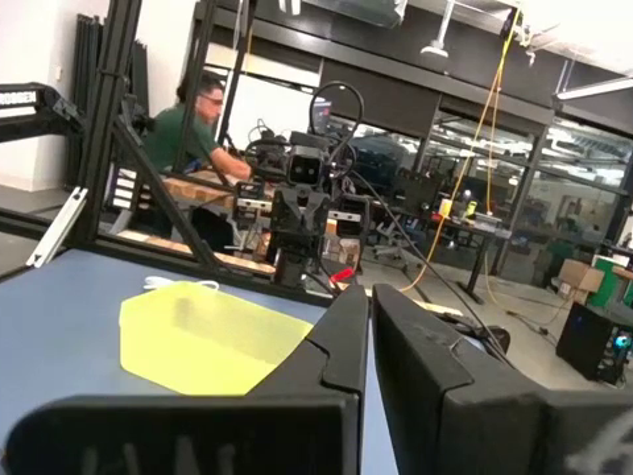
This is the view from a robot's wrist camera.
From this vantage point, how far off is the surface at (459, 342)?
Roughly 0.07 m from the viewpoint.
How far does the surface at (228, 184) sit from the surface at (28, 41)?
I get 2.77 m.
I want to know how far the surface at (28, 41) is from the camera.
Maybe 3.42 m.
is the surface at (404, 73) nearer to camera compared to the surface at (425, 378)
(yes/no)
No
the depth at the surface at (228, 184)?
1.86 m or so.
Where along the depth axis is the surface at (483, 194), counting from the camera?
I'd say 4.58 m.
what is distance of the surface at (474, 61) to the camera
I'd estimate 4.25 m.
